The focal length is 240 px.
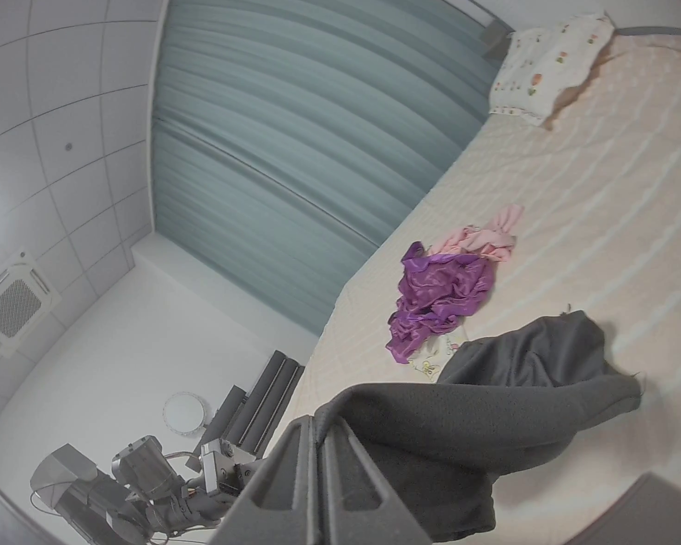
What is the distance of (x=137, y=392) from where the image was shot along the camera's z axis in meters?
1.918

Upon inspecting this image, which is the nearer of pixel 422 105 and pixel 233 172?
pixel 422 105

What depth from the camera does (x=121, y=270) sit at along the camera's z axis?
2.463 m

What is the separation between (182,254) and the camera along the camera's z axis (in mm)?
2796

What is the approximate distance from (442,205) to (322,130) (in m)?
1.083

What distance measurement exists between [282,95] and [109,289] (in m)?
3.195

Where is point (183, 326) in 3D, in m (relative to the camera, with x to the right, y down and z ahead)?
(-2.022, 0.675, 2.641)

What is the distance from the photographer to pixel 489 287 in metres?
0.455

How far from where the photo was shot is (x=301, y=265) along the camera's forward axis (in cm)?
244.2

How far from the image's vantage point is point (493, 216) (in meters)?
0.593

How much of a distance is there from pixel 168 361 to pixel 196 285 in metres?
1.015

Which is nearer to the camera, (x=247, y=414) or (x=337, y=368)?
(x=337, y=368)

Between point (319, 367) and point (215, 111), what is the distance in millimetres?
2113

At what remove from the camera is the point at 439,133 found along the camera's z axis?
4.596ft

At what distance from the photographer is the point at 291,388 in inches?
100.26

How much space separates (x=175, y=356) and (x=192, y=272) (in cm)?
109.4

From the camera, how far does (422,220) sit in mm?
1153

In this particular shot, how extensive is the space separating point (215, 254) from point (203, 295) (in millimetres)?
538

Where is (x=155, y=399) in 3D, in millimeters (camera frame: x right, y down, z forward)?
(-2080, 1422, 1984)

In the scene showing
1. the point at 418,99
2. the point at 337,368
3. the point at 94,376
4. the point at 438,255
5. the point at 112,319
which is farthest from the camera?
the point at 112,319

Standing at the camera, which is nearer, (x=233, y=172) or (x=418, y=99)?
(x=418, y=99)

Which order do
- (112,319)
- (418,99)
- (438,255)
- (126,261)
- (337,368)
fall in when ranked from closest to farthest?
(438,255) < (337,368) < (418,99) < (112,319) < (126,261)

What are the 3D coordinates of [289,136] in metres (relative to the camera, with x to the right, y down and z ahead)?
(-0.357, -1.030, 1.663)
